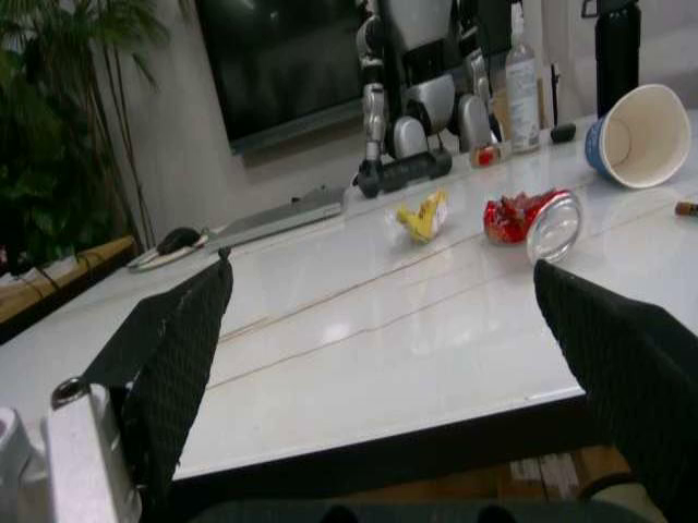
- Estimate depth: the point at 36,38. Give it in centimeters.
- approx. 214 cm
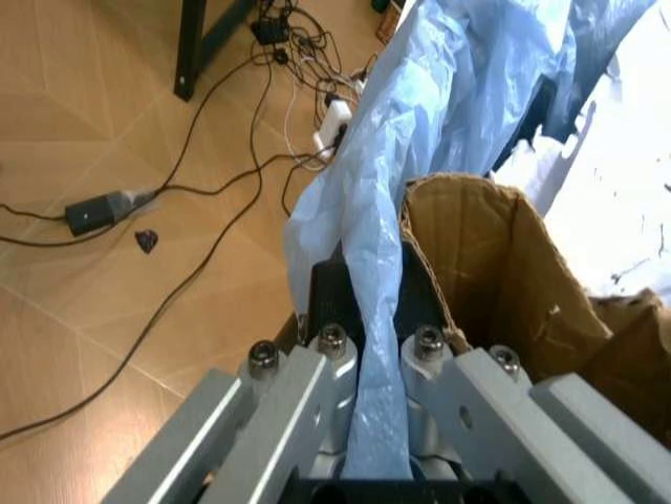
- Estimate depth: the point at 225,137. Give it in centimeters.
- approx. 120 cm
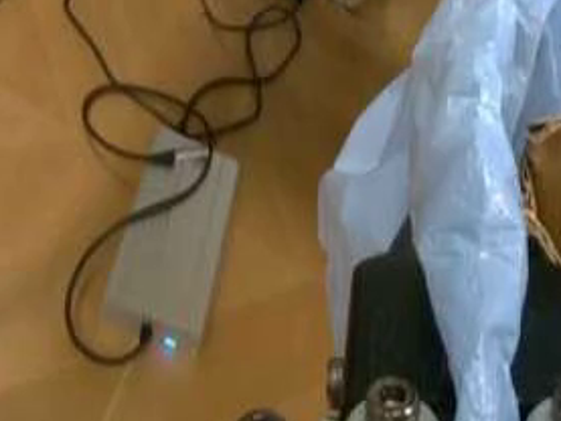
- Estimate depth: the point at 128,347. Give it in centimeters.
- approx. 98 cm
